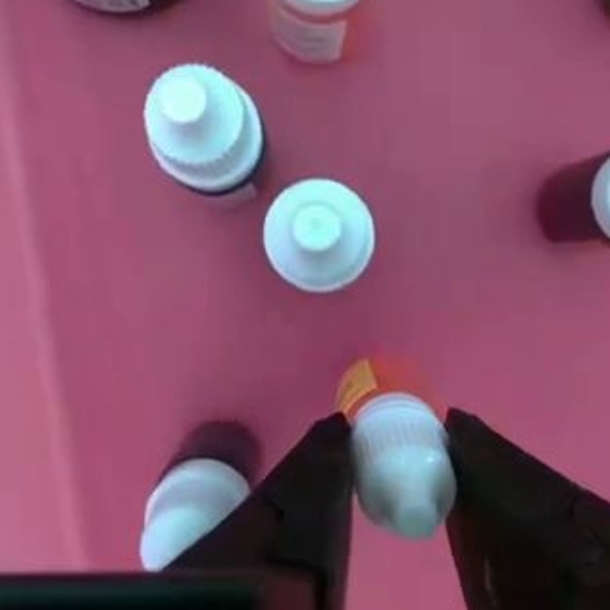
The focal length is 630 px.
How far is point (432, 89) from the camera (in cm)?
13.2
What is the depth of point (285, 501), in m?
0.073
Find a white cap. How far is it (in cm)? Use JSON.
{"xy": [320, 224], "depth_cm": 8.5}
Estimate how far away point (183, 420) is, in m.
0.137
